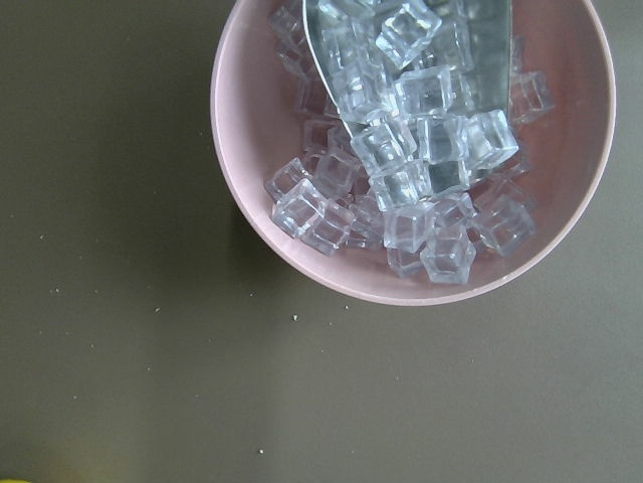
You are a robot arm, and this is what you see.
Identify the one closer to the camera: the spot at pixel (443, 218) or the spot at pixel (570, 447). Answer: The spot at pixel (443, 218).
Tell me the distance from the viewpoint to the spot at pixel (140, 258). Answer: 33.3 centimeters.
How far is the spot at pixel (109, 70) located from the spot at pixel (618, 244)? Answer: 38.0 centimeters.
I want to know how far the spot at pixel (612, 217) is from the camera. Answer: 32.6 centimeters.
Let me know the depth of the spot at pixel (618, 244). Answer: 32.6 centimeters.
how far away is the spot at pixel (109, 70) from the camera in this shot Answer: 32.9 centimeters.
